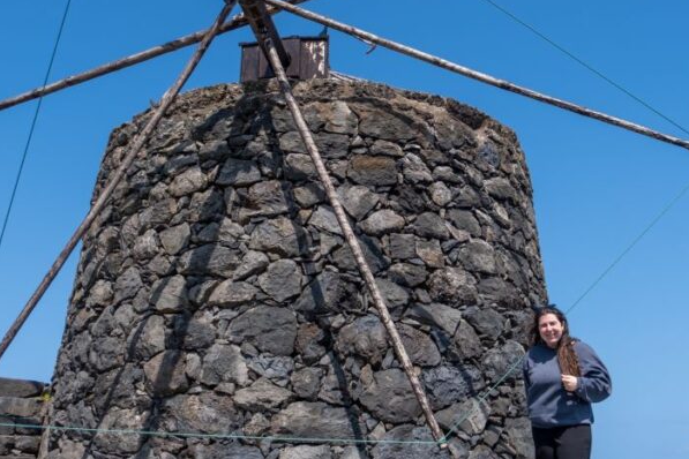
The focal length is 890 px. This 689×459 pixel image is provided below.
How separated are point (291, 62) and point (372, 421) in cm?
351

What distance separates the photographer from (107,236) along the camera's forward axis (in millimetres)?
7859

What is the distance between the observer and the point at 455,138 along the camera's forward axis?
25.0 ft

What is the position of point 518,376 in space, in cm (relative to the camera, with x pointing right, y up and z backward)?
(147, -124, -750)

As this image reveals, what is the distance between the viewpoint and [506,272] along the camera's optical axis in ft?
25.1

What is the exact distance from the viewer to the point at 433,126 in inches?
296

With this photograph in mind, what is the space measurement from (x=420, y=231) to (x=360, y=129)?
3.17ft

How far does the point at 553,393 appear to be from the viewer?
527 centimetres

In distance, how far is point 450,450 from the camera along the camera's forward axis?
6.69m

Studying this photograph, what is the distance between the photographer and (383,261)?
7.00 metres

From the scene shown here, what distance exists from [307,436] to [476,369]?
149cm

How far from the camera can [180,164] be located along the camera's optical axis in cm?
747

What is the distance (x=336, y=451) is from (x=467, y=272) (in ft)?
6.01

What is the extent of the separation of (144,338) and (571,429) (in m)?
3.45

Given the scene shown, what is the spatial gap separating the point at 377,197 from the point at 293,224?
0.71 m

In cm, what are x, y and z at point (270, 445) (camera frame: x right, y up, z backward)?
(-53, -155, -651)

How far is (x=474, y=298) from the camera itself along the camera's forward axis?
726 centimetres

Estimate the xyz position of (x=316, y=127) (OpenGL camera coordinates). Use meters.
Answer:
(-0.22, 0.83, -7.20)
